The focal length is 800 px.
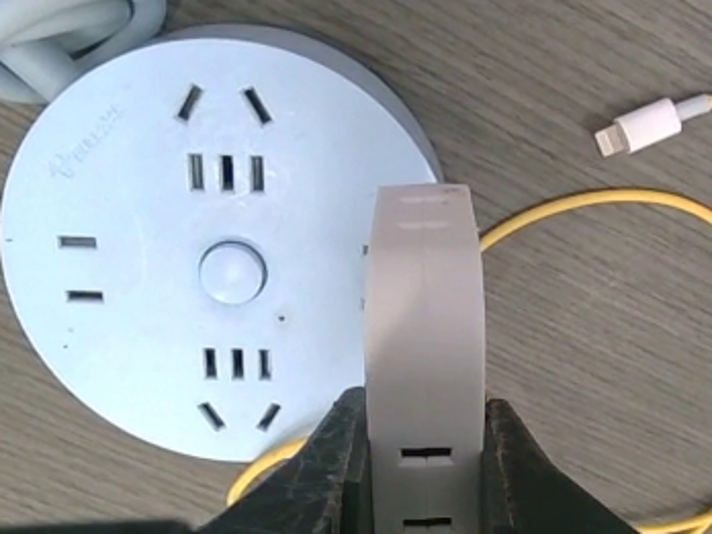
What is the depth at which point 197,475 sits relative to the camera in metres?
0.23

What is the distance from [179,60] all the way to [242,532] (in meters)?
0.11

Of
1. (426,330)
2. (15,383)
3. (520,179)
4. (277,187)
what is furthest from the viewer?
(15,383)

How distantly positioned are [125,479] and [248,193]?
0.354ft

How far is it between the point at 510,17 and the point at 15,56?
0.11m

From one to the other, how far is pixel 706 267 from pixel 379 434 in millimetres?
130

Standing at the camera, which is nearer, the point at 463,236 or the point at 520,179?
the point at 463,236

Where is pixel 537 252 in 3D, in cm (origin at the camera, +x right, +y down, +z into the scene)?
(4.8, -0.4, 20.6)

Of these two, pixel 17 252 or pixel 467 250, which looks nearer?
pixel 467 250

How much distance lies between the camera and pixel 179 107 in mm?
170

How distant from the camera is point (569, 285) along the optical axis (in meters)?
0.21

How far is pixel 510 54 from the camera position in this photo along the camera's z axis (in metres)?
0.19

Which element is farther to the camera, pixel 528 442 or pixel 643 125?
pixel 643 125

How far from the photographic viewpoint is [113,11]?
172 millimetres

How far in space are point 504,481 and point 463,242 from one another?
1.39 inches

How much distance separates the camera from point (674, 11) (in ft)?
0.61

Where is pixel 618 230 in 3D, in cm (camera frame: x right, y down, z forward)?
(6.8, -1.0, 20.3)

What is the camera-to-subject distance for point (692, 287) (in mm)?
206

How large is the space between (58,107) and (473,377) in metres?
0.11

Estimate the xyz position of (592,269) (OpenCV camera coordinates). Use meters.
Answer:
(0.063, 0.001, 0.207)

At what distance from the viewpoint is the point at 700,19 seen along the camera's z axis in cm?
18.6

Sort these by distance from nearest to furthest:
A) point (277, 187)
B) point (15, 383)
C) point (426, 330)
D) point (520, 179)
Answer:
point (426, 330) → point (277, 187) → point (520, 179) → point (15, 383)

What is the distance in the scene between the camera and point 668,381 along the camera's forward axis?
0.21m
